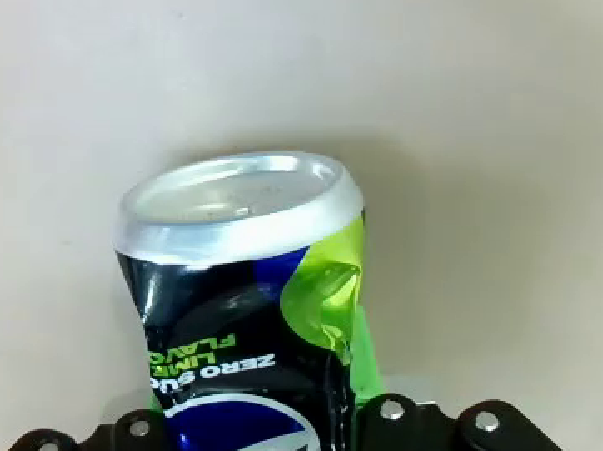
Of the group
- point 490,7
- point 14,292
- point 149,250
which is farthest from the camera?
point 14,292

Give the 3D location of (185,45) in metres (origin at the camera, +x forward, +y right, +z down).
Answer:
(0.133, -0.026, -0.041)

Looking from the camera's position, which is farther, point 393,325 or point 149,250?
point 393,325

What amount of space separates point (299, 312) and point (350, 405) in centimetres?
2.3

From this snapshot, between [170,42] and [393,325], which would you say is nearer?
[170,42]

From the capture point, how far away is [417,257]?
154 millimetres

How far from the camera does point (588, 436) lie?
0.591 ft

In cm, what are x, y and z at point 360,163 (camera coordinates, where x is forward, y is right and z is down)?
(14.4, 1.4, -1.5)

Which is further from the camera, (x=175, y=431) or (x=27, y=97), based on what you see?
(x=27, y=97)

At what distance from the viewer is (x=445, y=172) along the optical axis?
0.14m

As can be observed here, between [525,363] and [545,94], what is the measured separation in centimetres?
7.8

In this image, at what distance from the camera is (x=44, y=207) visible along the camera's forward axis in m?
0.15

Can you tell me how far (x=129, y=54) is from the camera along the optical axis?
0.439 ft

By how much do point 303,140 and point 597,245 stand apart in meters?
0.08

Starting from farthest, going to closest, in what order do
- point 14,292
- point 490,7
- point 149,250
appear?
point 14,292 → point 490,7 → point 149,250

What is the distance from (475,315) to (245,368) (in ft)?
0.26

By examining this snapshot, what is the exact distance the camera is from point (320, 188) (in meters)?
0.12

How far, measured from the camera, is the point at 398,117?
13.9cm

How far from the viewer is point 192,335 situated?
0.11m

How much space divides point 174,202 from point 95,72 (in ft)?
0.14

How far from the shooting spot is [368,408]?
11.2 cm

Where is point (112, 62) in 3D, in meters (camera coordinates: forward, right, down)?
(0.135, -0.044, -0.039)

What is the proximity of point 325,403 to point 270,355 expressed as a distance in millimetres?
15
